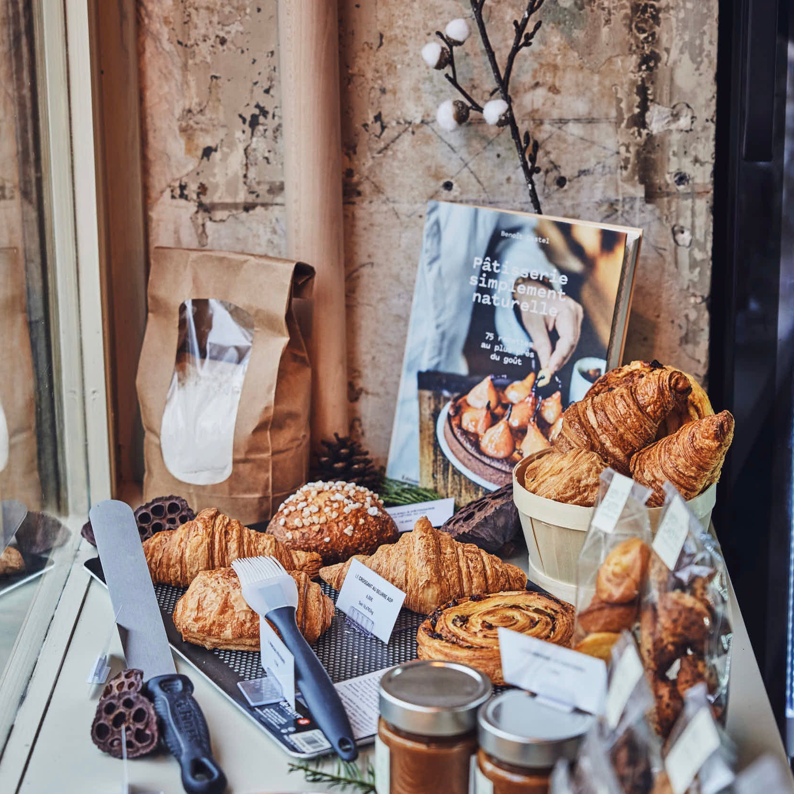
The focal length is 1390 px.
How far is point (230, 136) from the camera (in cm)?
130.9
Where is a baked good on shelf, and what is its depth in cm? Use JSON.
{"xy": [432, 568], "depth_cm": 101.8}
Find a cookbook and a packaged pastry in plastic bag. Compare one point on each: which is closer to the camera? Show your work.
Cookbook: pixel (504, 339), depth ≈ 124.9 cm
Packaged pastry in plastic bag: pixel (684, 616), depth ≈ 76.5 cm
Comparison: 76.5 < 124.9
Answer: packaged pastry in plastic bag
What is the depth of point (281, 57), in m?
1.249
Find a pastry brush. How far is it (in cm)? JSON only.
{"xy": [309, 667], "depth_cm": 88.3}
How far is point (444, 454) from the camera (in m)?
1.284
